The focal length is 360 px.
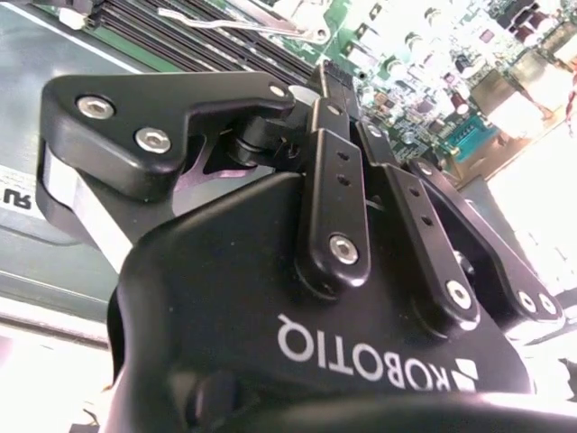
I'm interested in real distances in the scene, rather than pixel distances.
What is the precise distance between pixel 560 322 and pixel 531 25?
14.9 cm

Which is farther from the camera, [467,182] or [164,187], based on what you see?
[467,182]

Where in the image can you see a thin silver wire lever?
(243,25)

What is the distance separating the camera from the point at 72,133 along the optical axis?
6.6 centimetres

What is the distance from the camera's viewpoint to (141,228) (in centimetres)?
6.9

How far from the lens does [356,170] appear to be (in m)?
0.088

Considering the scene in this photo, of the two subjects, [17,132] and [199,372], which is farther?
[17,132]

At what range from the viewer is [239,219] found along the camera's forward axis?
6.8cm

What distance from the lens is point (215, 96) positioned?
9.1cm

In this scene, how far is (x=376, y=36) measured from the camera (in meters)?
0.178

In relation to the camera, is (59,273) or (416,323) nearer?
(416,323)

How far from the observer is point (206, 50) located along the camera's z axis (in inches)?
7.35

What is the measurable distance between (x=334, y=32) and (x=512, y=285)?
5.85 inches

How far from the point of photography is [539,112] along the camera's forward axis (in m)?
0.178

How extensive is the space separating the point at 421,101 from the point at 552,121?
2.57 inches

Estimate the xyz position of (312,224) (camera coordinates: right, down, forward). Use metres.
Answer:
(0.005, 0.002, 0.067)

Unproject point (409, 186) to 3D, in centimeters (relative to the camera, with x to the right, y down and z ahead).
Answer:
(3.2, -0.8, 9.3)

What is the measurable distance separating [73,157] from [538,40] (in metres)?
0.217
